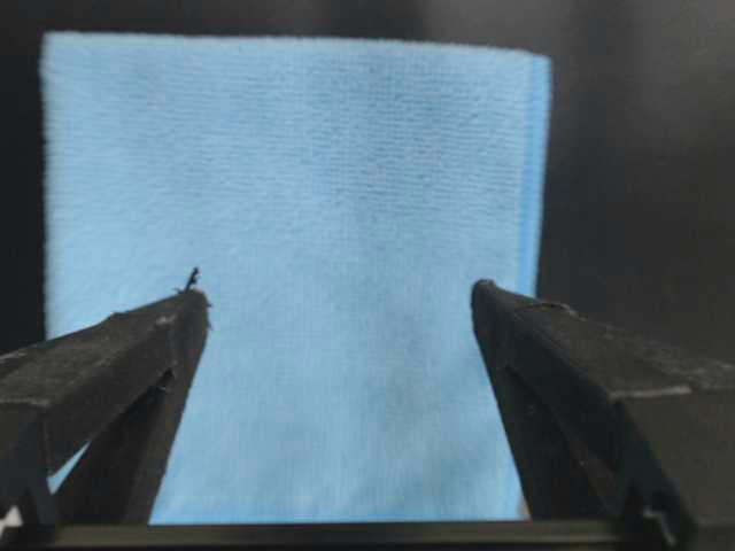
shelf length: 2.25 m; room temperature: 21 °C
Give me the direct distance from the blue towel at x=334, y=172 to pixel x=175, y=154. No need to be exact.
5 cm

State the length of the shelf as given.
The shelf is 2.25 m long.

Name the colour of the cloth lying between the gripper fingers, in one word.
Blue

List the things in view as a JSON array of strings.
["towel", "gripper fingers", "dark surface"]

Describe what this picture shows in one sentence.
A folded light blue towel lies on a dark surface, with two black gripper fingers reaching in over it from the lower corners.

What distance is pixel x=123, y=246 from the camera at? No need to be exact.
22 cm

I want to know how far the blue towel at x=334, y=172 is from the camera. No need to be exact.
22 cm

